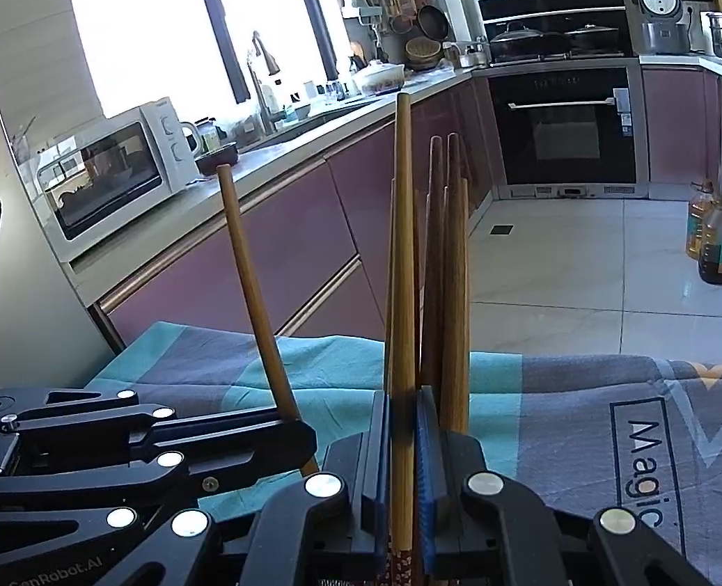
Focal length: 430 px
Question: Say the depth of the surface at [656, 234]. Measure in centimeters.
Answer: The surface at [656, 234] sits about 163.7cm away.

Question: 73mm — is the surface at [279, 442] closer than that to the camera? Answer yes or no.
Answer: no

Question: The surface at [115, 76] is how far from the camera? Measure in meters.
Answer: It's roughly 1.176m from the lens.

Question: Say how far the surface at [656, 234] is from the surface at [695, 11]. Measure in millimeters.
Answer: ~1459mm

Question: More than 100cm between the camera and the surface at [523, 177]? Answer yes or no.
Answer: yes

